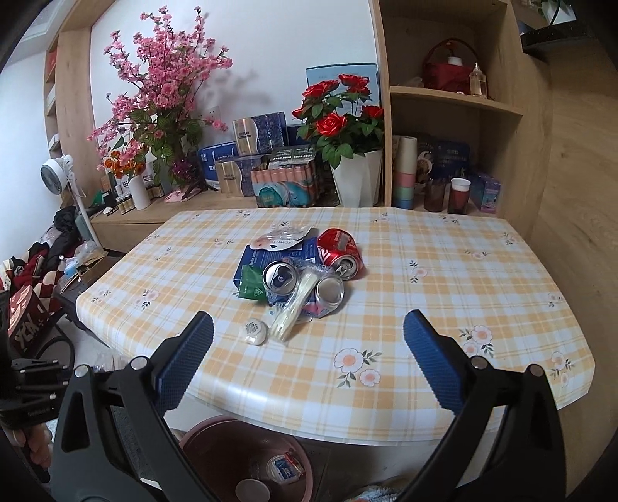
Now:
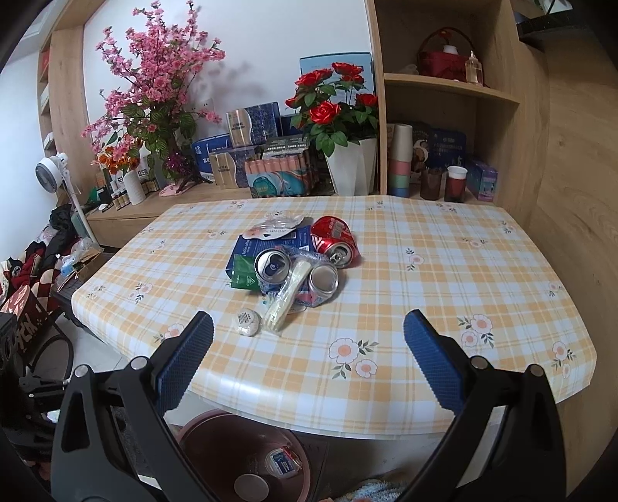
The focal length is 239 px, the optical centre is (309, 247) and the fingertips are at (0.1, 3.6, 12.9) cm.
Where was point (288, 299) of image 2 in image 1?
[295, 310]
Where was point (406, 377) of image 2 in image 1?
[408, 385]
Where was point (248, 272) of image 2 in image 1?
[256, 282]
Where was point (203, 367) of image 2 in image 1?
[210, 372]
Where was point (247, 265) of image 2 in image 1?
[255, 276]
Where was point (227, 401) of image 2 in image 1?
[234, 407]
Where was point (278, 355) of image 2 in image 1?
[285, 364]
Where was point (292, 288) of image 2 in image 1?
[300, 299]
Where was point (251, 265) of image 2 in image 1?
[259, 276]
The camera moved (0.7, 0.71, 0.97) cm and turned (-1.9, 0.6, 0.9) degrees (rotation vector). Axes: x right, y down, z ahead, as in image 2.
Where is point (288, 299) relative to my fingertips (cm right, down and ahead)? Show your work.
Match in image 1: (295, 310)
Lens distortion: small
Without the rotation = (295, 310) rotated by (1.9, -0.6, -0.9) degrees = (294, 302)
Disparity in x = 294 - 288 = 6 px, too small to triangulate
Depth by eye ≈ 33.2 cm
Right of the camera ≈ -3.0 cm
Down from the camera ≈ 7.4 cm
Offset = (right, down, depth) - fingertips = (-3.0, 7.4, 33.2) - (0.1, 3.6, 12.9) = (-3.1, 3.8, 20.3) cm
Would the fingertips close on that exact spot? no
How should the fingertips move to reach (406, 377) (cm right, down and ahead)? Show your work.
Match in image 1: (408, 385)
Lens distortion: too large to triangulate
Depth by eye ≈ 23.9 cm
Right of the camera ≈ 11.6 cm
Down from the camera ≈ 15.6 cm
Offset = (right, down, depth) - fingertips = (11.6, 15.6, 23.9) - (0.1, 3.6, 12.9) = (11.5, 12.0, 11.0) cm
Would the fingertips close on that exact spot? no
